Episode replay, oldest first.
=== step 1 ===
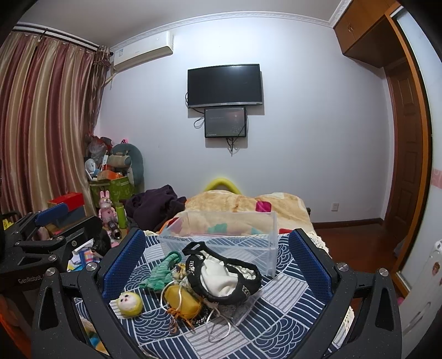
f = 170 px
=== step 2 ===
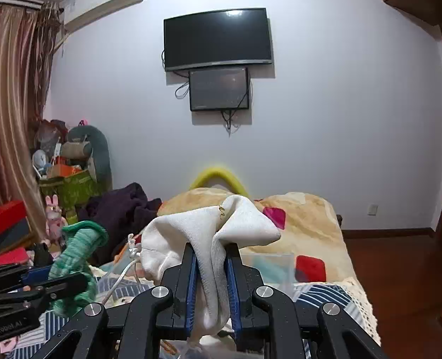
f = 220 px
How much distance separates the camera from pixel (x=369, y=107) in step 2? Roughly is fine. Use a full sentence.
The estimated depth of pixel (x=369, y=107) in step 2 from the camera is 1.2 metres.
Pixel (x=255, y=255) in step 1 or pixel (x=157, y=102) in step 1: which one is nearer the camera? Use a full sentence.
Of pixel (x=255, y=255) in step 1 and pixel (x=157, y=102) in step 1, the camera is closer to pixel (x=255, y=255) in step 1.
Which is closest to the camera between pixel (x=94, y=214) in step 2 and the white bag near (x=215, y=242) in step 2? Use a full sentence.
Between pixel (x=94, y=214) in step 2 and the white bag near (x=215, y=242) in step 2, the one closer to the camera is the white bag near (x=215, y=242) in step 2.
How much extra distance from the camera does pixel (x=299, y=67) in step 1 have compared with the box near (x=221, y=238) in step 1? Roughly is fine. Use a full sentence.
The additional distance from the camera to pixel (x=299, y=67) in step 1, beyond the box near (x=221, y=238) in step 1, is 0.8 metres.
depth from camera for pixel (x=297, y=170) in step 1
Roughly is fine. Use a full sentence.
Pixel (x=297, y=170) in step 1 appears at a camera distance of 1.5 metres.
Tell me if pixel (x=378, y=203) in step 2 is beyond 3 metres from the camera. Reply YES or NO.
NO
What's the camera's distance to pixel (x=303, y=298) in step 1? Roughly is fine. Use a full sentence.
The picture puts pixel (x=303, y=298) in step 1 at a depth of 0.2 metres.
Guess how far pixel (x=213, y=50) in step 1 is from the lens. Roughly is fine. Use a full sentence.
Relative to the camera, pixel (x=213, y=50) in step 1 sits at a depth of 1.4 metres.
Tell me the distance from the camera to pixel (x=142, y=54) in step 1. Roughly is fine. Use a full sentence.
Pixel (x=142, y=54) in step 1 is at a depth of 1.4 metres.
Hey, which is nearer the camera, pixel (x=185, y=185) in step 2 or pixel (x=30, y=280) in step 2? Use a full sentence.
Comparing pixel (x=185, y=185) in step 2 and pixel (x=30, y=280) in step 2, the smaller distance from the camera belongs to pixel (x=30, y=280) in step 2.
